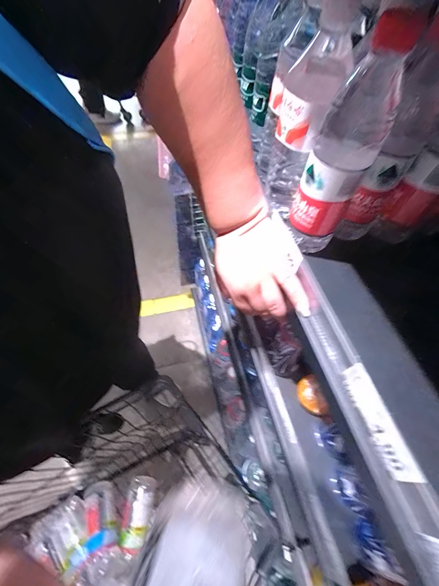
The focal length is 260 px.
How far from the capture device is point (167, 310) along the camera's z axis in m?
1.564

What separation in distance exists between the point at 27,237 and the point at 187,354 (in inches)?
46.28

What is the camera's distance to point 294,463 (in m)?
0.464

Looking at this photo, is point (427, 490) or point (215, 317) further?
point (215, 317)

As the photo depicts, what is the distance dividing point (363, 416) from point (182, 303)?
1.386 meters

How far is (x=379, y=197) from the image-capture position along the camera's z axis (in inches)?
12.03

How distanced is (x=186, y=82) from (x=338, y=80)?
6.20 inches

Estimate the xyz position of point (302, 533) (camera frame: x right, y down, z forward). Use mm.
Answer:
(183, 532, 591)

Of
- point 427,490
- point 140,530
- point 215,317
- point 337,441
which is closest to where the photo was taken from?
point 427,490

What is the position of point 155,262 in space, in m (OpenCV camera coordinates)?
(-0.455, -0.219, 1.864)

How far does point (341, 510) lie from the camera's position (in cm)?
42.2

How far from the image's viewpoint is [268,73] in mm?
375

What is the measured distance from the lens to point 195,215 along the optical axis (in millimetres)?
1043

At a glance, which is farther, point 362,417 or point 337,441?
point 337,441

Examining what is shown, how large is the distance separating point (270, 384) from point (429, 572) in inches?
13.00

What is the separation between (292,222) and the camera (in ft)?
1.097

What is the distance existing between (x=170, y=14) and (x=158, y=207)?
1.660 metres

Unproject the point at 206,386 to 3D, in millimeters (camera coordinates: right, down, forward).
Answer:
(-65, 457, 1305)

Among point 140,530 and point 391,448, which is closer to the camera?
point 391,448

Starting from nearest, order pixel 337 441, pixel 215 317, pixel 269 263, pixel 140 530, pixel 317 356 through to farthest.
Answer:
1. pixel 317 356
2. pixel 269 263
3. pixel 337 441
4. pixel 140 530
5. pixel 215 317

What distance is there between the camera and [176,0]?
8.48 inches

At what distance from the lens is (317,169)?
0.878 feet

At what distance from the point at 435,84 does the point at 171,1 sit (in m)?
0.251
